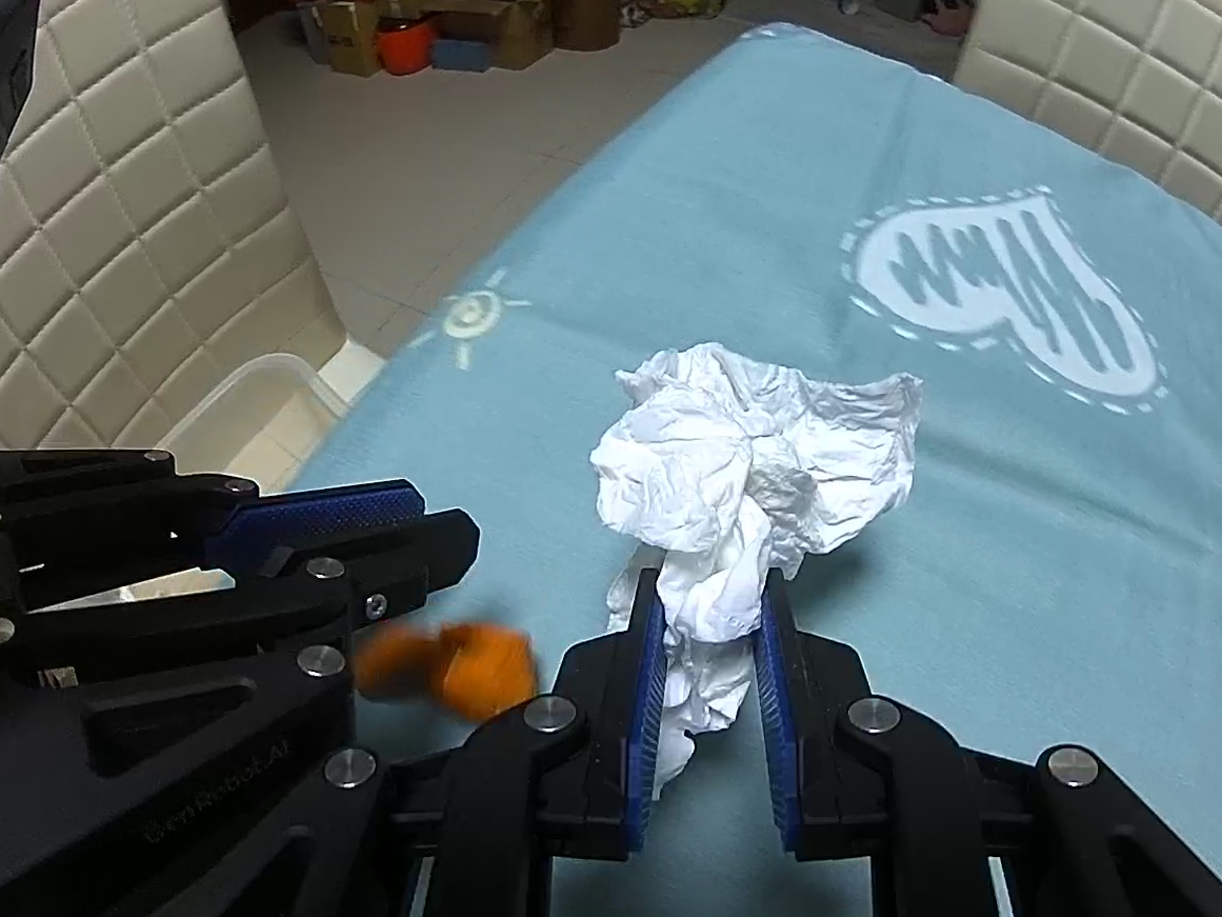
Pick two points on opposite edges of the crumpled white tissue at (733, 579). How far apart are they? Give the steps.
True size ≈ 8.0 cm
Edge pixels: (709, 734), (767, 363)
Size in the image = √((767 − 709)² + (734 − 363)²) = 376 px
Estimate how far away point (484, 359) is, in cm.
21.8
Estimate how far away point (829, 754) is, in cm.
7.3
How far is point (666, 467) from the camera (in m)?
0.116
